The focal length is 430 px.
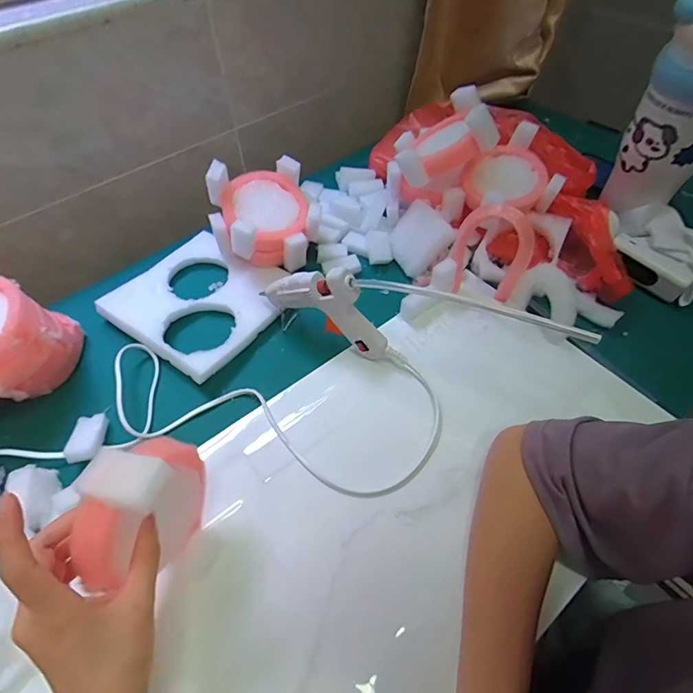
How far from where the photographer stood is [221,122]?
0.67 m

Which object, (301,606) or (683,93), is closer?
(301,606)

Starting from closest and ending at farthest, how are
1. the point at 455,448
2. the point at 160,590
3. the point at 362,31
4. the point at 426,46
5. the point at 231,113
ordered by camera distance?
1. the point at 160,590
2. the point at 455,448
3. the point at 231,113
4. the point at 362,31
5. the point at 426,46

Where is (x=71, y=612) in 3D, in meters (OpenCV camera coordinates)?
(-0.143, 0.138, 0.223)

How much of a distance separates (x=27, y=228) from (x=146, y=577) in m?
0.56

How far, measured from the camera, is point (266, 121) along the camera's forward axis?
2.396 ft

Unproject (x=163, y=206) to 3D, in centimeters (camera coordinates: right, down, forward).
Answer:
(-29.7, -22.7, 69.7)

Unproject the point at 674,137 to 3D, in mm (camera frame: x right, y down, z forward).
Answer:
(355, -226, 464)

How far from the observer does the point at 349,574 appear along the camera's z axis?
0.35m

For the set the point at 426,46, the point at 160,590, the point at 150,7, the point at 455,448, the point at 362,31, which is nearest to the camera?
the point at 160,590

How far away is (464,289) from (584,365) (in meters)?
0.16

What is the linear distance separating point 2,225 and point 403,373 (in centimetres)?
57.0

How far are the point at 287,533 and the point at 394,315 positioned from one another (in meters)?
0.27

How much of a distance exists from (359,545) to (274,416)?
0.15m

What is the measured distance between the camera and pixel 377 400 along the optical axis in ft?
1.46

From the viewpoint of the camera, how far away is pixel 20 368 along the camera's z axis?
40.5 centimetres

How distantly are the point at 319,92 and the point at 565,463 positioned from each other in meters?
0.74

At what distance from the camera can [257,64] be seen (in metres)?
0.66

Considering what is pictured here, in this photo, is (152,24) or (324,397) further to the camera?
(152,24)

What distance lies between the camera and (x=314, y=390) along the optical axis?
0.45 metres

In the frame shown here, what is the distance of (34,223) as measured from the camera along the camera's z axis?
0.60 metres

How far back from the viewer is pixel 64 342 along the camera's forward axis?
17.60 inches

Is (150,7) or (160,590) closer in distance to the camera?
(160,590)
